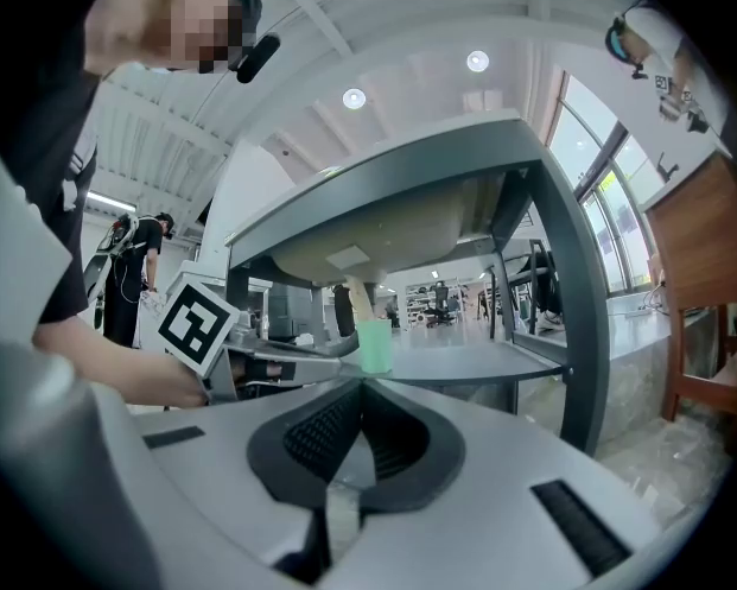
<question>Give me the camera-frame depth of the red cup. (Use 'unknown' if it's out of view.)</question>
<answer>unknown</answer>
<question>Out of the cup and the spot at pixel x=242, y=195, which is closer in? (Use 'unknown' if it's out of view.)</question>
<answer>the cup</answer>
